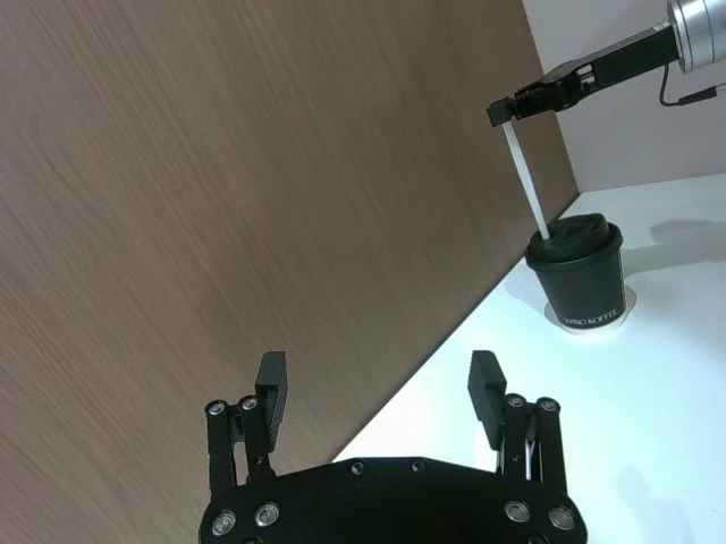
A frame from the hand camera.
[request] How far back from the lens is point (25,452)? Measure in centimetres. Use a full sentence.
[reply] From the lens, point (25,452) is about 29.7 centimetres away.
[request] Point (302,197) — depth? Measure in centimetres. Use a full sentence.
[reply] Seen from the camera, point (302,197) lies at a depth of 43.1 centimetres.
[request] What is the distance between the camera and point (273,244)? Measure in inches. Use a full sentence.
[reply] Relative to the camera, point (273,244) sits at a depth of 16.3 inches.
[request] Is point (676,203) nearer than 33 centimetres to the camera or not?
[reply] No
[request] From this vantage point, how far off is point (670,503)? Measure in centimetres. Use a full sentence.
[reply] Point (670,503) lies at roughly 28.1 centimetres from the camera.
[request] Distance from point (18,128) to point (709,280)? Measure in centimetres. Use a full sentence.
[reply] The segment joining point (709,280) and point (18,128) has a length of 59.9 centimetres.
